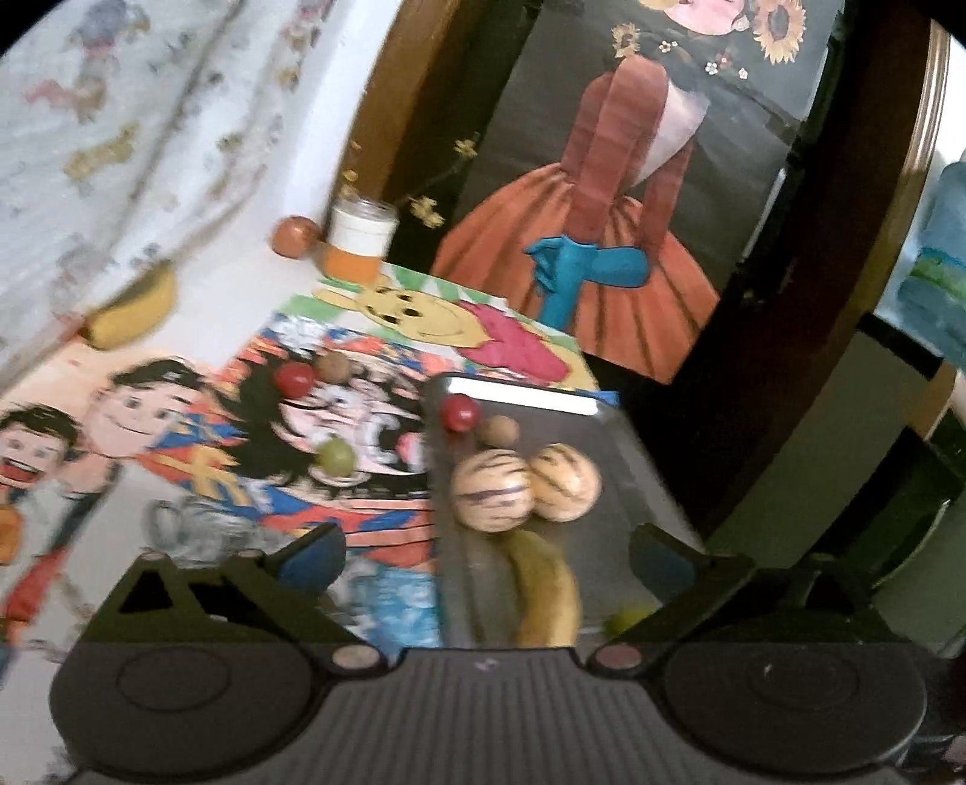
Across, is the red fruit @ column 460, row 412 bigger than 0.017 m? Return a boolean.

true

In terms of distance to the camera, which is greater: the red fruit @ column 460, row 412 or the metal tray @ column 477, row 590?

the red fruit

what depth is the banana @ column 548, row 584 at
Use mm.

~228 mm

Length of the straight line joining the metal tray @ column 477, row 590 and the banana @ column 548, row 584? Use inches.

~1.6 in

